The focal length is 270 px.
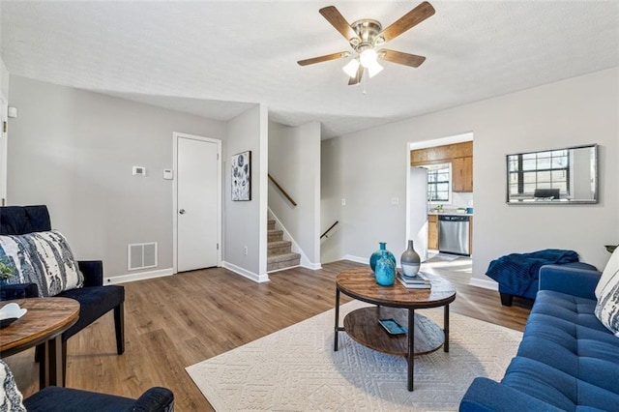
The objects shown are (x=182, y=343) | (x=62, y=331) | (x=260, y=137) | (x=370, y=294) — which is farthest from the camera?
(x=260, y=137)

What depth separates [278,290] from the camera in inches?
131

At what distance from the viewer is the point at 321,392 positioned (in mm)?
1548

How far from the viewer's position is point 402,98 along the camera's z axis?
11.1 ft

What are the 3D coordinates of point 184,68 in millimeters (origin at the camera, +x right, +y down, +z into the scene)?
(-1238, -1363, 2656)

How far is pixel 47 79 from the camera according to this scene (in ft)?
9.77

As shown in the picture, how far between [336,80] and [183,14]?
61.2 inches

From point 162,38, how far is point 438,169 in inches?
250

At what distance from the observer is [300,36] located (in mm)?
2098

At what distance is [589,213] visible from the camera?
2756 millimetres

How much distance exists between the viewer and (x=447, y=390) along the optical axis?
5.12 ft

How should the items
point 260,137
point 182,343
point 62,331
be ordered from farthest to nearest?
point 260,137 → point 182,343 → point 62,331

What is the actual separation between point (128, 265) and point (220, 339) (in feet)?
7.66

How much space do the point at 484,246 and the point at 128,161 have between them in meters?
4.84

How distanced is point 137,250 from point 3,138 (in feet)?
5.88

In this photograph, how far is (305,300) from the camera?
302 centimetres

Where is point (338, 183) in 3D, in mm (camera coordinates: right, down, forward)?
(592, -456, 5395)

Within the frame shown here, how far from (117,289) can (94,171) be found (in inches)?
88.5

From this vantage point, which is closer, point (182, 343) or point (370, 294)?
point (370, 294)

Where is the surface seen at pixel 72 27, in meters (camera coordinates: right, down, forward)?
(-1.81, -1.36, 2.04)

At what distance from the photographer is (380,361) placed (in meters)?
1.84

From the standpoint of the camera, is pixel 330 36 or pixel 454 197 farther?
pixel 454 197

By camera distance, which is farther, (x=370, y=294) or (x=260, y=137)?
(x=260, y=137)
